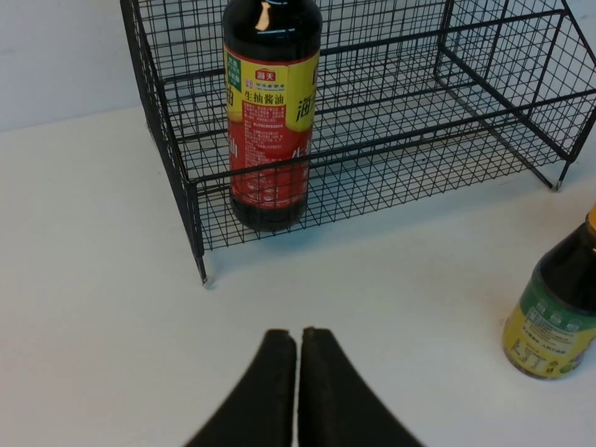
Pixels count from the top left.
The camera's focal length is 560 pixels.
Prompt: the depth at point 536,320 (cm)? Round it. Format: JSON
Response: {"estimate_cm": 38}

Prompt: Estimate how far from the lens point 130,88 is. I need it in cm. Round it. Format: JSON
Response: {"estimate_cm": 62}

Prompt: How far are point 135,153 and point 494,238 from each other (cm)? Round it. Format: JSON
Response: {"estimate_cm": 37}

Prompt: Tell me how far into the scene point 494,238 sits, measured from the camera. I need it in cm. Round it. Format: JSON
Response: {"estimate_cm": 52}

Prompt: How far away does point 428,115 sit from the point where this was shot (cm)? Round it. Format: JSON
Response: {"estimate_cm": 66}

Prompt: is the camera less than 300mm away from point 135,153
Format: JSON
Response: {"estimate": false}

